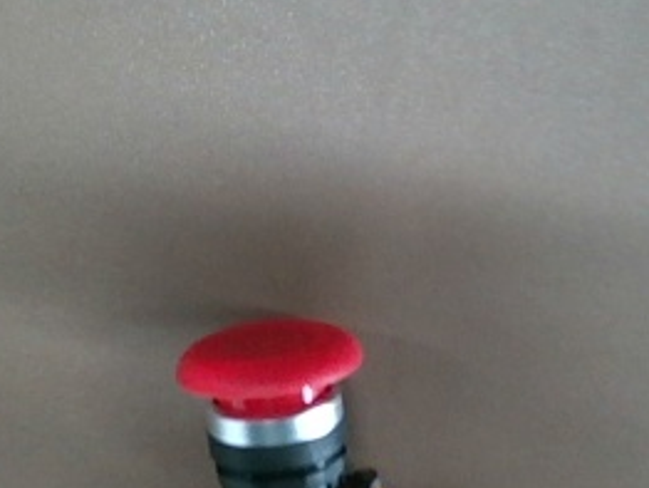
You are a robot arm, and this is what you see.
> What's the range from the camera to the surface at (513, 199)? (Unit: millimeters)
The surface at (513, 199) sits about 213 mm away.
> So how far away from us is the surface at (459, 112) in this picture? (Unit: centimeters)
The camera is 21.0 cm from the surface at (459, 112).
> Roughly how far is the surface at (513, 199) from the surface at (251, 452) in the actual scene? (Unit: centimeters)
Straight line: 7.9 cm.
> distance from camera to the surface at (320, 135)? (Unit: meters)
I'd estimate 0.212 m.
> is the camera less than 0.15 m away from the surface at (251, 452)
No
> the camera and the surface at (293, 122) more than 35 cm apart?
No
